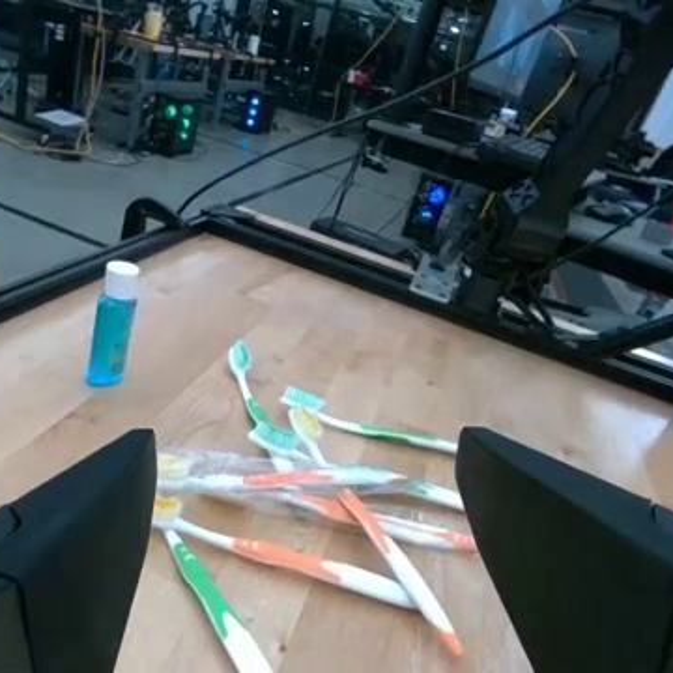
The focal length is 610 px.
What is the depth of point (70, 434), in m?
0.390
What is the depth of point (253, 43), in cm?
516.2
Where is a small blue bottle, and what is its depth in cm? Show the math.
Position in the image: (120, 286)
Opposite edges: (103, 385), (123, 262)
Apparent size = √((123 − 103)² + (385 − 262)²) = 125 px
Physical size ≈ 9.3 cm
Depth = focal length × physical size / apparent size = 610 × 9.3 / 125 = 45.4 cm
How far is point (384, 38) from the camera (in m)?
4.957
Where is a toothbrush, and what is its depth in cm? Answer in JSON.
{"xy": [337, 572], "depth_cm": 32.8}
